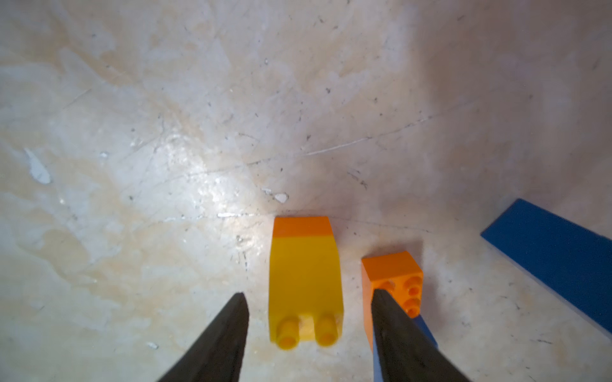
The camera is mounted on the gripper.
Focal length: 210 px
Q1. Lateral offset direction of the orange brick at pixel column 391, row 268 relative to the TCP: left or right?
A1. My answer: right.

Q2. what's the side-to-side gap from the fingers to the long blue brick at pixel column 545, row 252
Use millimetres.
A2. Just about 123 mm right.

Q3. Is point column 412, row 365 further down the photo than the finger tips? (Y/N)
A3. Y.

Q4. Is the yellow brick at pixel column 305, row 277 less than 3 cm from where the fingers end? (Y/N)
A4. Y

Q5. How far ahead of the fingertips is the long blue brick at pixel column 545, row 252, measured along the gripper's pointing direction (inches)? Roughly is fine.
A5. I'd say 1 in.

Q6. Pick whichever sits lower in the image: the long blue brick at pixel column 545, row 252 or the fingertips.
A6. The fingertips are lower in the image.

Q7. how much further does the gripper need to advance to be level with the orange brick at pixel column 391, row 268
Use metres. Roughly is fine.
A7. The orange brick at pixel column 391, row 268: 0.03 m.

